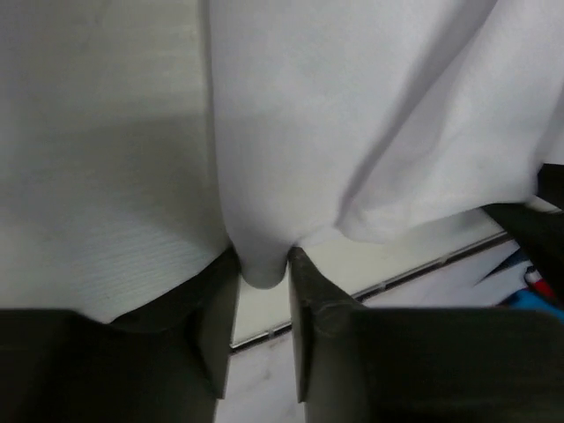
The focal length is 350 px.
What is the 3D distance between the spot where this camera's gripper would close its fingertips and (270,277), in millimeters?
23

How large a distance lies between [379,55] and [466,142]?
0.256ft

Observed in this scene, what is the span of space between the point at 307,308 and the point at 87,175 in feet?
0.222

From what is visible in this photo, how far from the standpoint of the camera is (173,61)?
8.2 cm

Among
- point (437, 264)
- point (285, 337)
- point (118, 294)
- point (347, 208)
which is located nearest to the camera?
point (118, 294)

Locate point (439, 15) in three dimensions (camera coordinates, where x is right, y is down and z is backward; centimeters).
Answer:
(5.2, -6.3, -10.8)

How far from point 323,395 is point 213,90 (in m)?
0.076

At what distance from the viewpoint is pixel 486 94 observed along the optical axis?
0.140 metres

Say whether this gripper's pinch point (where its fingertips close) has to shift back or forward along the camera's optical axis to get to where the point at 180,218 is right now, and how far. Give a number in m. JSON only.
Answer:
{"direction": "back", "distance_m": 0.030}

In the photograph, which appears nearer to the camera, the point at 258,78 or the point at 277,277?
the point at 258,78

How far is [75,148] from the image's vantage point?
0.282 feet

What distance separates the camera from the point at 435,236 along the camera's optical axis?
0.793 ft

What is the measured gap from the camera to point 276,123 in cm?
10.7

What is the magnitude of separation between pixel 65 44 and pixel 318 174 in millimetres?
88

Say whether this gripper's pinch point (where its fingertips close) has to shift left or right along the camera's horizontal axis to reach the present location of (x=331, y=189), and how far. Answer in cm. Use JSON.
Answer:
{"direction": "right", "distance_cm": 2.9}

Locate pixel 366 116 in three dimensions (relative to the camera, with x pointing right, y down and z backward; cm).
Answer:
(3.3, -3.5, -12.4)

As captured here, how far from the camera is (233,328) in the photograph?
202 millimetres

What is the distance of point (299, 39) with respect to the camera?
9.2cm

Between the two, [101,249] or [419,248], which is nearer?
[101,249]

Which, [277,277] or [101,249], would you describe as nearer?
[101,249]

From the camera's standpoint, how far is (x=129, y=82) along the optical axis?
0.081 metres

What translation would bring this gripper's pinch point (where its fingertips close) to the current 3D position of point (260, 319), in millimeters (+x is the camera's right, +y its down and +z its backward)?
(-4, 46, -59)

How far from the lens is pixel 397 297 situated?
29.1cm

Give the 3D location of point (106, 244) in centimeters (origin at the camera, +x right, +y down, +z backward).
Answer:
(-5.5, 1.0, -11.3)

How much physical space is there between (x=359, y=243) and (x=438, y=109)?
0.085m

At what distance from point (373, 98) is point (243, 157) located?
0.050m

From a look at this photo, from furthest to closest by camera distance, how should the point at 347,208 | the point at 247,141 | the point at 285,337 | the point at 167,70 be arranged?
the point at 285,337
the point at 347,208
the point at 247,141
the point at 167,70
